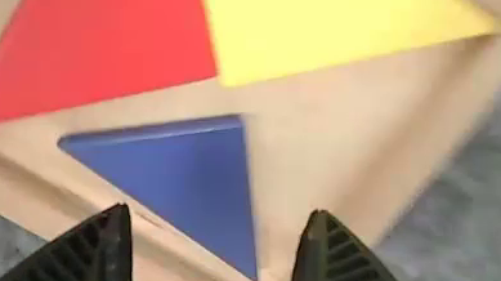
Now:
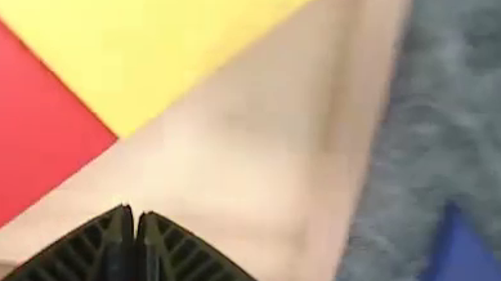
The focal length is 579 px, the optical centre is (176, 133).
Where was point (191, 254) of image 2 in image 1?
on the gripper
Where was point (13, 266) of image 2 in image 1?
out of view
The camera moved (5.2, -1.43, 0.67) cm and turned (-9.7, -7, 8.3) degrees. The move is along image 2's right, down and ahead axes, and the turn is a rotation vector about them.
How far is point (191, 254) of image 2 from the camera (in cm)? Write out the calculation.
Match in image 1: it moves with the camera, so can't triangulate
Estimated depth ≈ 10.9 cm
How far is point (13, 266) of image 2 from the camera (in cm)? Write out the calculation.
Match in image 1: out of view, so can't triangulate
Estimated depth ≈ 18.2 cm
